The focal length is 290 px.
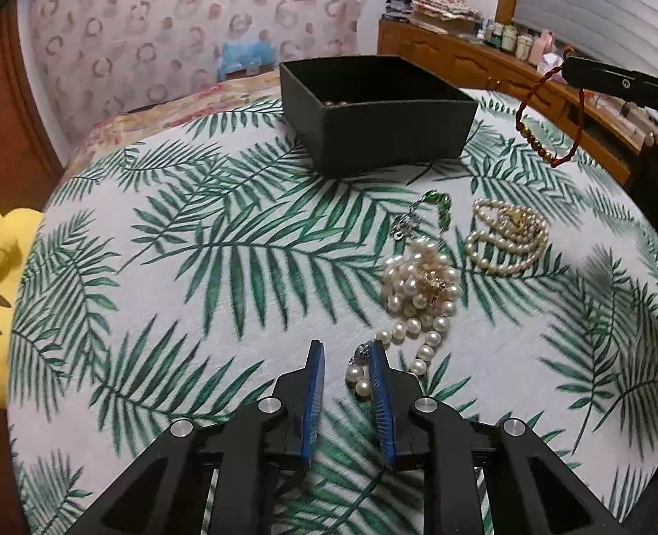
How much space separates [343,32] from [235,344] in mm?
2222

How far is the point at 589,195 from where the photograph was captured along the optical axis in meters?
0.21

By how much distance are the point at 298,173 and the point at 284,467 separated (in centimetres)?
18.7

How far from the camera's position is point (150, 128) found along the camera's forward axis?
911 millimetres

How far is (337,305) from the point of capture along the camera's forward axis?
14.4 cm

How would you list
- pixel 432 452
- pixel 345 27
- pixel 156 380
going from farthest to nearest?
1. pixel 345 27
2. pixel 156 380
3. pixel 432 452

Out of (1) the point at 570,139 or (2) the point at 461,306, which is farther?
(1) the point at 570,139

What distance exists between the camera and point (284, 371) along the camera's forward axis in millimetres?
125

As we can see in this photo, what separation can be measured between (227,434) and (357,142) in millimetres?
177

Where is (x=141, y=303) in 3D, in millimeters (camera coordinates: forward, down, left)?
(143, 20, 109)

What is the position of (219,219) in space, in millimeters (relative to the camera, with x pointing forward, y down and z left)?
(179, -31, 71)

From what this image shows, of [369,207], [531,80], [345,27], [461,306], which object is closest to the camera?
[461,306]

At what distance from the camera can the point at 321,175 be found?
203 mm

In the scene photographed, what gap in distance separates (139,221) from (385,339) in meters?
0.19

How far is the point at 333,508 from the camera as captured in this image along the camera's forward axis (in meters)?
0.09

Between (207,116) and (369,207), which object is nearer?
(369,207)

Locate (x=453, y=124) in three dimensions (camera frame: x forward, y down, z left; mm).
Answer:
(191, -111, -94)

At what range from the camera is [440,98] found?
21.5cm

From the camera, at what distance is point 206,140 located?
24.2cm

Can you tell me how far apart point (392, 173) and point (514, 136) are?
7.83 inches

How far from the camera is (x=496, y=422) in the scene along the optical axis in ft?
0.35

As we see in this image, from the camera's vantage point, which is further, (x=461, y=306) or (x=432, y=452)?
(x=461, y=306)

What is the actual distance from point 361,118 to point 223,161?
4.70 inches
